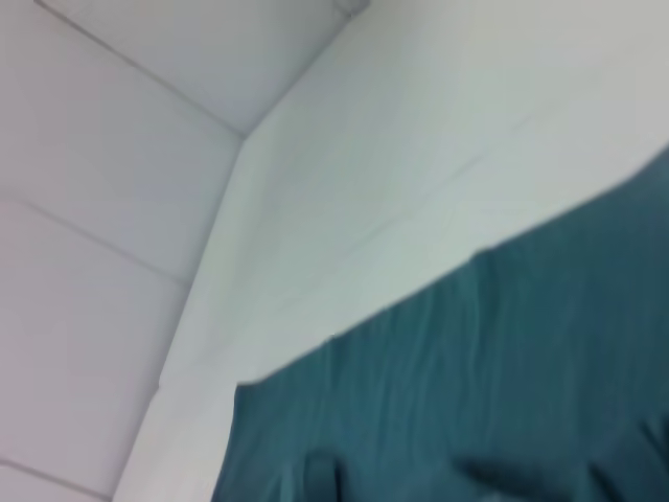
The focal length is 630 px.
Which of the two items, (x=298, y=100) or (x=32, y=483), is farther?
(x=298, y=100)

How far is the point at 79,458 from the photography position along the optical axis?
101.6 cm

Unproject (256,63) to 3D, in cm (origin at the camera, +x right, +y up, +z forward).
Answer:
(-16.8, 37.7, 126.5)

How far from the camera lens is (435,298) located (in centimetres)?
49.8

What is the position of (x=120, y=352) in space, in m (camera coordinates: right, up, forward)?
(-0.386, -0.176, 1.116)

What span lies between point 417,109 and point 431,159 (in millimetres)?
109

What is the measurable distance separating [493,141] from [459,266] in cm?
12.1

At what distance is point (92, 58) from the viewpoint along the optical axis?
1.295 meters

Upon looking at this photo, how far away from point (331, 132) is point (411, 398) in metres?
0.551

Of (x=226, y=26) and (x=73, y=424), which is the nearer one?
(x=73, y=424)

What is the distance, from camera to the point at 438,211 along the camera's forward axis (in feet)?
1.837

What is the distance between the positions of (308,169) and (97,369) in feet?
1.666

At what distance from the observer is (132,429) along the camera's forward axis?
1080 mm

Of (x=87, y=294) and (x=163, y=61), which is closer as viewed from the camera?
(x=87, y=294)

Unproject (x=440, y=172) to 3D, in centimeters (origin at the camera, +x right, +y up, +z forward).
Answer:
(9.3, 7.5, 59.2)

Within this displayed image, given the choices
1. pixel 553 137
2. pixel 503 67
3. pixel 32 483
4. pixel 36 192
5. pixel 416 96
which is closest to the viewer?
pixel 553 137

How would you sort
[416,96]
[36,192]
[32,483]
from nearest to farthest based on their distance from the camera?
[416,96] < [32,483] < [36,192]

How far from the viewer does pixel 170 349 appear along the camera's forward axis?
1125mm

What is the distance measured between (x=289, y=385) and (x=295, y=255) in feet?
0.703

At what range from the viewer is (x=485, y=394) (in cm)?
40.0

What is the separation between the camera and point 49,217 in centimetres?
112.6

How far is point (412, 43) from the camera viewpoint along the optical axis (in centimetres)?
82.2

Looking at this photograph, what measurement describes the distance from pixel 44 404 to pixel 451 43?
0.817 metres
